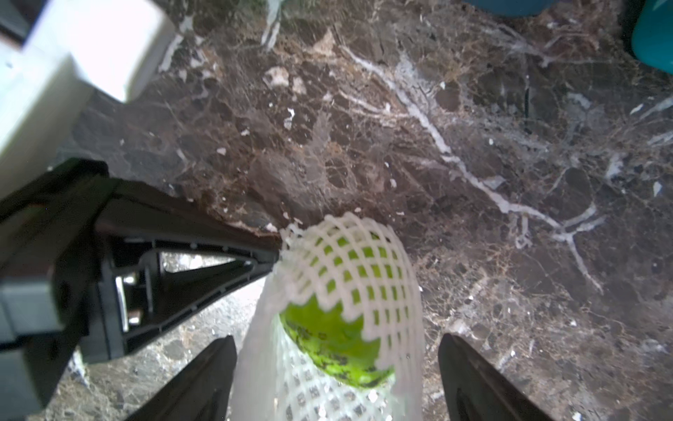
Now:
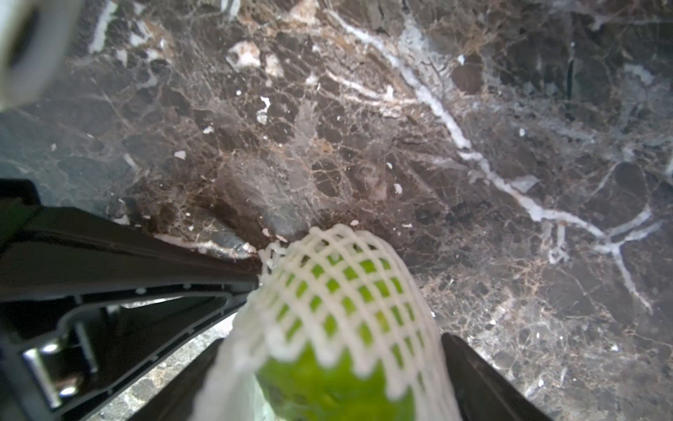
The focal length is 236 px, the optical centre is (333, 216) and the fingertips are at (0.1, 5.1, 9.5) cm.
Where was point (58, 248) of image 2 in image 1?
[140, 206]
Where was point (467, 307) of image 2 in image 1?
[449, 283]
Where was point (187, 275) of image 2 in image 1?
[227, 239]
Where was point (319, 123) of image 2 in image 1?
[332, 130]
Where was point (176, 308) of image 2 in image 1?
[210, 273]
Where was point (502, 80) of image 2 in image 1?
[475, 101]
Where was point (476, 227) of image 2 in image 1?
[456, 216]
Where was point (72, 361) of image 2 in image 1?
[136, 300]
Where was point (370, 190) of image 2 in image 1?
[371, 184]
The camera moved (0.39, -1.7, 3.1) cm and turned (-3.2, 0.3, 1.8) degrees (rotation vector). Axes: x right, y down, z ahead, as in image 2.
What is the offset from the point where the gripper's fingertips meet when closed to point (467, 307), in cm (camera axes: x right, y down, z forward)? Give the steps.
Same point in image 1: (449, 283)
Lens distortion: small
Without the rotation = (449, 283) rotated by (3.2, -0.3, -1.8) degrees = (448, 265)
Shift in y = 265 - 307 = -42 px
Pixels from centre = 265 - 216 = 49 px
Depth = (focal length * move down - pixels from centre * move ahead) / shift = (236 * (-1.7) - 49 * 3.1) / (-42) = (-401.2 - 151.9) / (-42) = -553.1 / (-42) = 13.2 cm
Right of the camera: about 7.5 cm
Down from the camera: about 4.8 cm
Offset = (right, down, depth) - fingertips = (7.5, 4.8, 13.2) - (0.1, 5.1, 9.5) = (7.4, -0.3, 3.7) cm
Between the fingers? no
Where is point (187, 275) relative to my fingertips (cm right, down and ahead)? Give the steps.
Same point in image 1: (227, 239)
Lens distortion: small
Without the rotation = (227, 239) rotated by (3.2, -0.3, -1.8) degrees = (227, 229)
Shift in y = 229 - 275 = -46 px
Pixels from centre = 229 - 216 = 13 px
Depth = (focal length * move down - pixels from centre * move ahead) / shift = (236 * (-1.7) - 13 * 3.1) / (-46) = (-401.2 - 40.3) / (-46) = -441.5 / (-46) = 9.6 cm
Right of the camera: about -5.9 cm
Down from the camera: about 2.2 cm
Offset = (right, down, depth) - fingertips = (-5.9, 2.2, 9.6) - (0.1, 5.1, 9.5) = (-6.0, -2.9, 0.1) cm
Between the fingers? no
